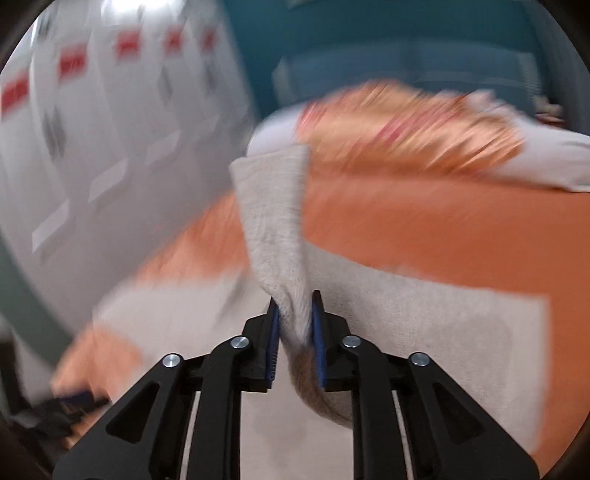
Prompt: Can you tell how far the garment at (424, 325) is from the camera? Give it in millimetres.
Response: 217 millimetres

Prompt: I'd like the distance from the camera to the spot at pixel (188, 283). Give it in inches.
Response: 16.4 inches

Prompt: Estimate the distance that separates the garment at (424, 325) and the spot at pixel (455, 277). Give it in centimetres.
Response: 10.3 centimetres

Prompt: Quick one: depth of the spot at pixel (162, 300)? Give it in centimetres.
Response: 38.8 centimetres

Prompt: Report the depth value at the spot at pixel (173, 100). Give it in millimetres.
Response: 1078 millimetres

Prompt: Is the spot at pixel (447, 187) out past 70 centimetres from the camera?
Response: no

